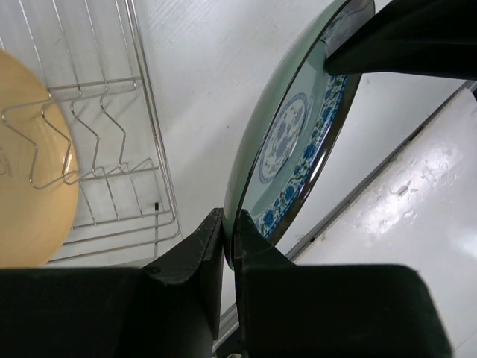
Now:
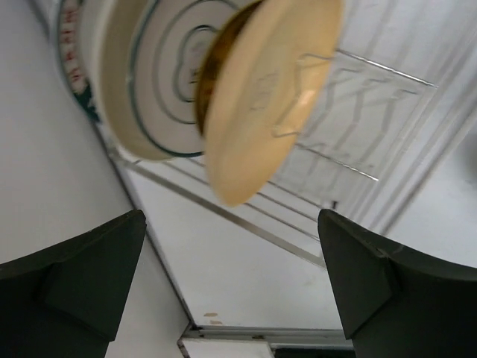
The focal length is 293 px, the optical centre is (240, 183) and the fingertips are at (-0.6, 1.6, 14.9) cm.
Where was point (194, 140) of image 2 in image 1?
out of view
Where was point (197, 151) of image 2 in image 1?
out of view
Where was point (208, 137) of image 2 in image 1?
out of view
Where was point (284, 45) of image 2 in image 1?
out of view
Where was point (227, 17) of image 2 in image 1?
out of view
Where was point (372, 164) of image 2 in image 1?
[148, 157]
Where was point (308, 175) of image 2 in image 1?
[112, 198]
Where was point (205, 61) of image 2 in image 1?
out of view
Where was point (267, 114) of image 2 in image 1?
[19, 174]
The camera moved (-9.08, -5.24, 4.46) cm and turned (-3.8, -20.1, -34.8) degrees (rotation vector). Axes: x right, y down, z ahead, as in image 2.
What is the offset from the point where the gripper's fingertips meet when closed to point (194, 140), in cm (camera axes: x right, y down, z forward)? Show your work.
In image 1: out of view, so can't triangulate
Estimated depth ≈ 30.9 cm
Right of the camera = (x − centre x) × depth ÷ focal length = (194 − 240) × 30.9 ÷ 293 = -4.9 cm
Down from the camera = (y − centre y) × depth ÷ focal length = (140 − 183) × 30.9 ÷ 293 = -4.5 cm
From the fingertips = (right, down, depth) − fingertips = (-4.9, -4.5, 30.9) − (-0.6, 1.6, 14.9) = (-4.3, -6.1, 16.0) cm
Is that point where the fingertips would close? no
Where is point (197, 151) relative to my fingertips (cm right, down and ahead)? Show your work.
In image 1: out of view, so can't triangulate
Estimated depth ≈ 31.3 cm
Right of the camera = (x − centre x) × depth ÷ focal length = (197 − 240) × 31.3 ÷ 293 = -4.6 cm
Down from the camera = (y − centre y) × depth ÷ focal length = (151 − 183) × 31.3 ÷ 293 = -3.4 cm
From the fingertips = (right, down, depth) − fingertips = (-4.6, -3.4, 31.3) − (-0.6, 1.6, 14.9) = (-4.0, -5.0, 16.4) cm
Is that point where the fingertips would close? no
